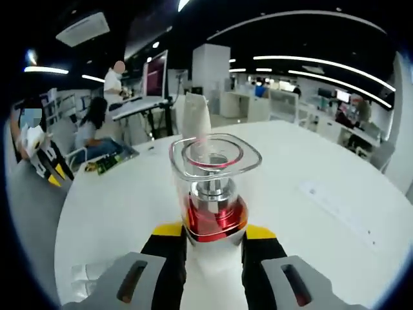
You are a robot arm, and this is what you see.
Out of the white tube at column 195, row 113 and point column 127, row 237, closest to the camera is the white tube at column 195, row 113.
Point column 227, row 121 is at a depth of 323.7 cm.
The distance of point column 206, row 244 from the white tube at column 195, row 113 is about 8.1 cm.
